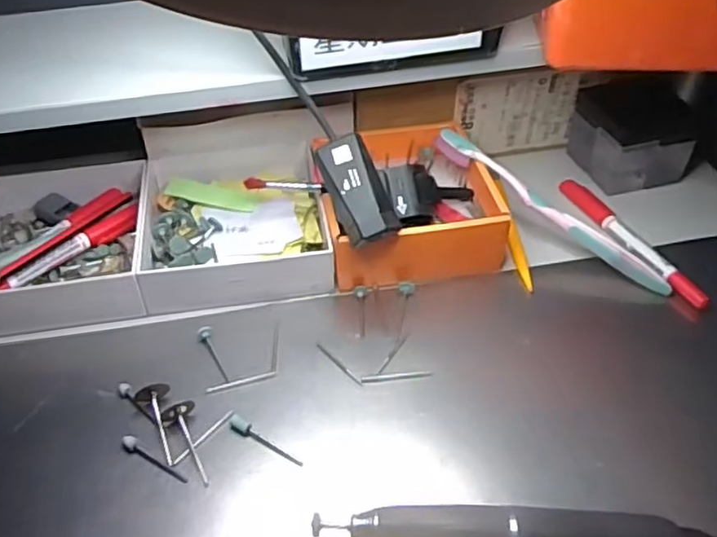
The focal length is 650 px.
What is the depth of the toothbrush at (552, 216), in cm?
45.8
